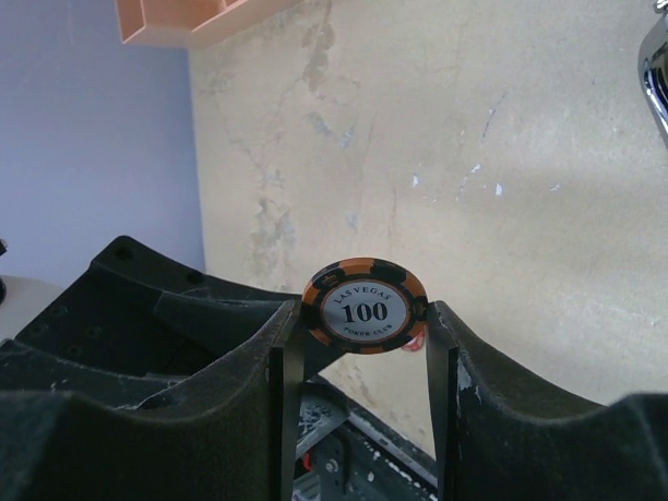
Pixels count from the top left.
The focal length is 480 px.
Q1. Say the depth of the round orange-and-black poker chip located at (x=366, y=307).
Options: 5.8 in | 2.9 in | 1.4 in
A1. 5.8 in

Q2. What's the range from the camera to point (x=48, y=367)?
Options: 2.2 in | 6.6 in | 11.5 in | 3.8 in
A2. 6.6 in

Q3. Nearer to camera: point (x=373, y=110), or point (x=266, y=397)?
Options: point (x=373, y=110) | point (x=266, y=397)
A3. point (x=266, y=397)

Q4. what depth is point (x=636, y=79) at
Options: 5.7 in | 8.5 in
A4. 8.5 in

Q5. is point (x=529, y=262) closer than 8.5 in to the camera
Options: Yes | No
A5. No

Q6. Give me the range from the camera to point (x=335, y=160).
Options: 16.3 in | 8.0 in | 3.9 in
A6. 16.3 in

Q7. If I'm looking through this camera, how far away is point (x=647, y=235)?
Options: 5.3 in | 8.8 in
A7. 8.8 in

